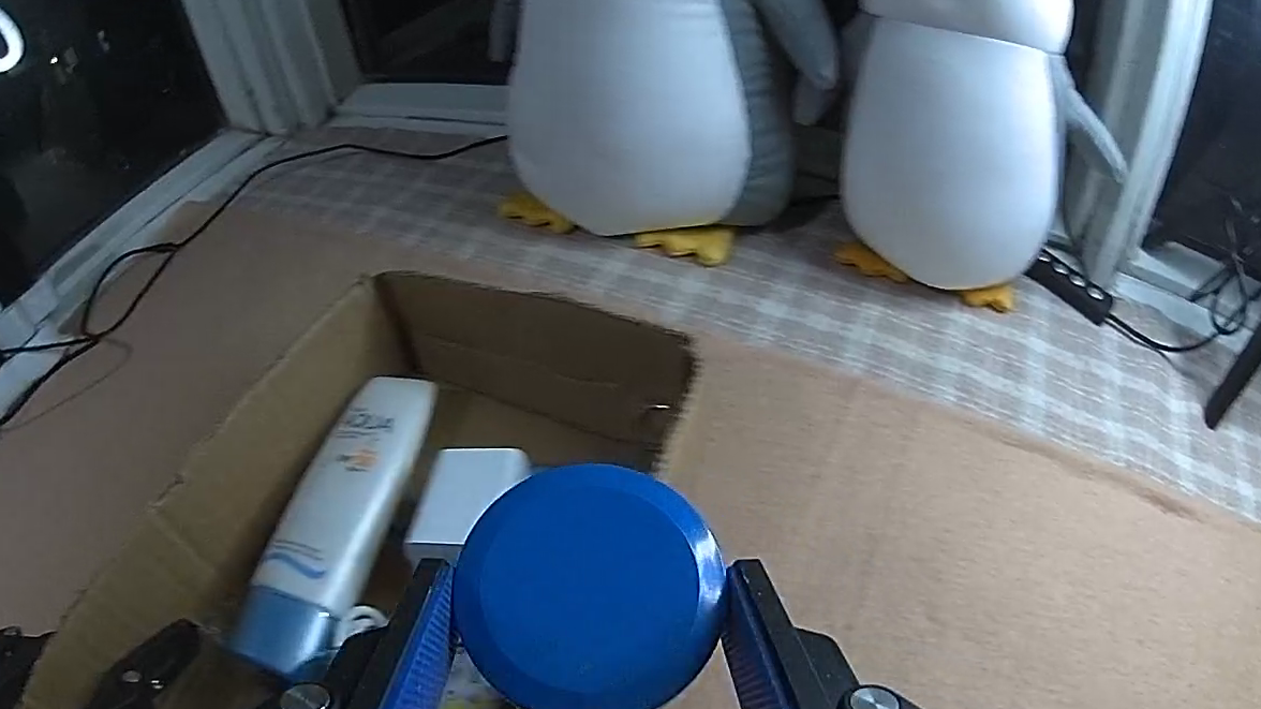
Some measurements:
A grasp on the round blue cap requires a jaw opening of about 0.047 m.
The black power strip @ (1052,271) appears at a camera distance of 0.321 m.
